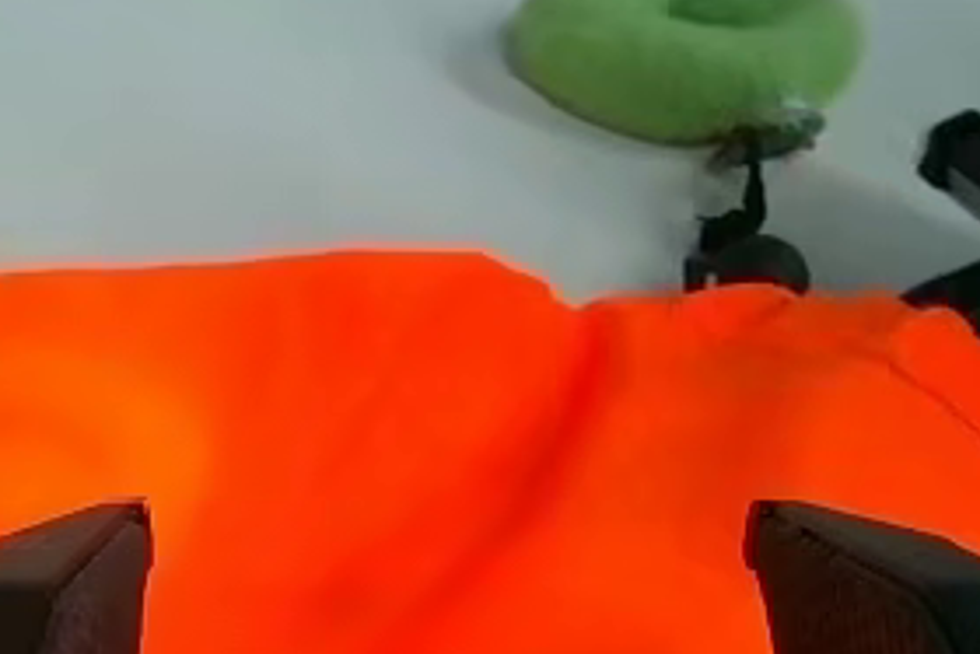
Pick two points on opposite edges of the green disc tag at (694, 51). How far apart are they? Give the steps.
Real size: about 7.6 cm
Opposite edges: (501, 43), (858, 58)
Apparent size = sqrt((858 - 501)^2 + (58 - 43)^2) = 357 px
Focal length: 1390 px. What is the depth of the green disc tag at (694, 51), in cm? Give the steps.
Depth = focal length * real size / apparent size = 1390 * 7.6 / 357 = 29.6 cm
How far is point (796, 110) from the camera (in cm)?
28.0
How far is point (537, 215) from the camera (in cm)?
25.5
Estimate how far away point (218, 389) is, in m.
0.162
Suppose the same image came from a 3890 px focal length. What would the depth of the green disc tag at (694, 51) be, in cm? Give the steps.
Depth = focal length * real size / apparent size = 3890 * 7.6 / 357 = 82.8 cm
